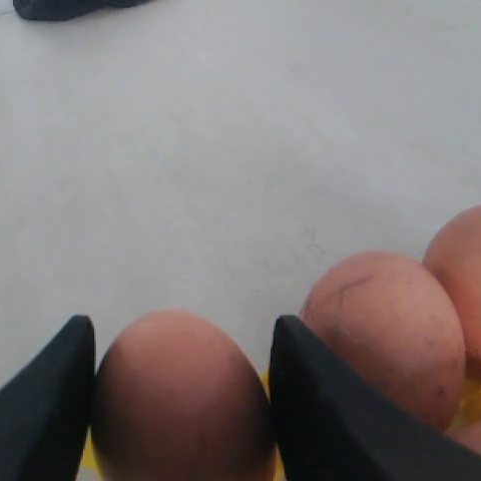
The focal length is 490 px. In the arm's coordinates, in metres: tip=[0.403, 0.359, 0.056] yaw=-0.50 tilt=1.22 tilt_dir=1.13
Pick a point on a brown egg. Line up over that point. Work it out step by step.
Brown egg: at (181, 402)
Spot straight below the gripper: (185, 350)
Offset right in the image ≈ 0.001 m
Offset up in the image ≈ -0.019 m
Image right, in the arm's axes = (cos(yaw), sin(yaw)) = (cos(-0.50), sin(-0.50)) = (0.878, -0.479)
Image up, in the arm's axes = (-sin(yaw), cos(yaw)) = (0.479, 0.878)
Move = offset right · image right + offset up · image up = 0.001 · (0.878, -0.479) + (-0.019) · (0.479, 0.878) = (-0.008, -0.017) m
Goal = tip + move = (0.403, 0.359) + (-0.008, -0.017) = (0.395, 0.342) m
Distance to move = √((-0.008)² + (-0.017)²) = 0.019 m
Already lined up (within 0.02 m)? 0.019 < 0.02, so yes
